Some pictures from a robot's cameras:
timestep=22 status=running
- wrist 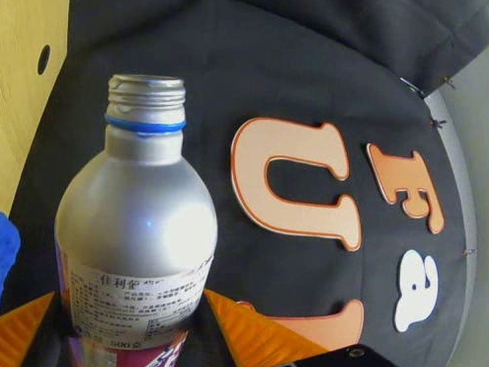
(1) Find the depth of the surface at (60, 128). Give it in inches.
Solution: 18.5 in
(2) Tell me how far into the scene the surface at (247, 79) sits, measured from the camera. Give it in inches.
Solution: 26.8 in
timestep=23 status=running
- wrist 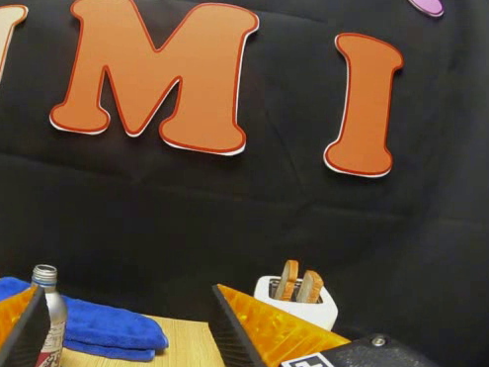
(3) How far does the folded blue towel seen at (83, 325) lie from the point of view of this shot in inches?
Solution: 16.8 in
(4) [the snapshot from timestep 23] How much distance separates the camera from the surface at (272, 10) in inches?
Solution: 21.6 in
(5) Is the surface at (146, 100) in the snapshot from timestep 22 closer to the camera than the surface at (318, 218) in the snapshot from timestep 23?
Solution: yes
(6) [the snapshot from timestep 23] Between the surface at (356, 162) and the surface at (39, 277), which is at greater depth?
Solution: the surface at (356, 162)
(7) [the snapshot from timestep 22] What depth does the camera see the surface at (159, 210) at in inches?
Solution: 3.6 in
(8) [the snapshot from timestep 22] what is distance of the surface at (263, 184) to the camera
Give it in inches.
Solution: 23.4 in
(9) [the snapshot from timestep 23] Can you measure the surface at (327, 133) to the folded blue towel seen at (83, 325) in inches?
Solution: 22.0 in
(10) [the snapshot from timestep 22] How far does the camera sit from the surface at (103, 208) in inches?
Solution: 3.4 in
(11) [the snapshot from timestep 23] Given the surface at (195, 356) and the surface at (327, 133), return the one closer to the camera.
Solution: the surface at (195, 356)
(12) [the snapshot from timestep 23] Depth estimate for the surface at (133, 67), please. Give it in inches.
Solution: 19.9 in
